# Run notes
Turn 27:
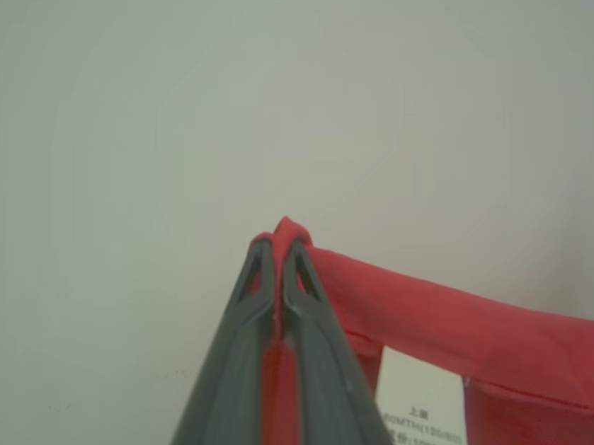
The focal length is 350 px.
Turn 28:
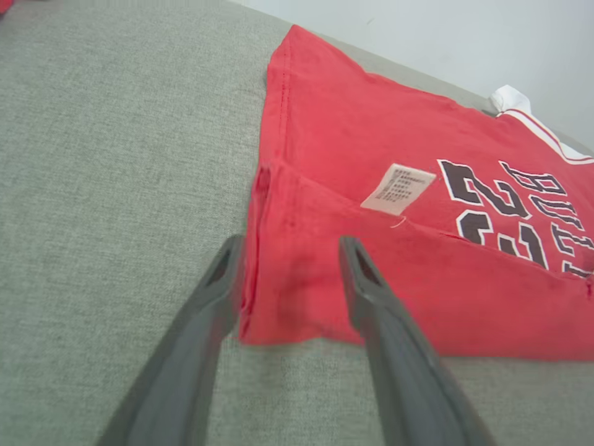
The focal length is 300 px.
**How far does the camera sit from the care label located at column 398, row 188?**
15.4 cm, roughly.

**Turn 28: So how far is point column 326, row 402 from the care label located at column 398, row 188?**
Approximately 10.5 cm.

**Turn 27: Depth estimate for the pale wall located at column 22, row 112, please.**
The camera is 17.7 cm from the pale wall located at column 22, row 112.

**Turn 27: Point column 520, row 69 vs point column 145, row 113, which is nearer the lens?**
It's point column 145, row 113.

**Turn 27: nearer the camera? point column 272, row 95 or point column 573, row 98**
The nearer one is point column 272, row 95.

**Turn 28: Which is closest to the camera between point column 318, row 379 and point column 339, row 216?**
The closer one is point column 318, row 379.

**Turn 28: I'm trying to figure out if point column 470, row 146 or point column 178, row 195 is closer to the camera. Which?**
Point column 178, row 195 is the nearer one.

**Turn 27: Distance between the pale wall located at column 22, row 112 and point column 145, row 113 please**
Looks like 6.7 cm.

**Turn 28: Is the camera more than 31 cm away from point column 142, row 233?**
no

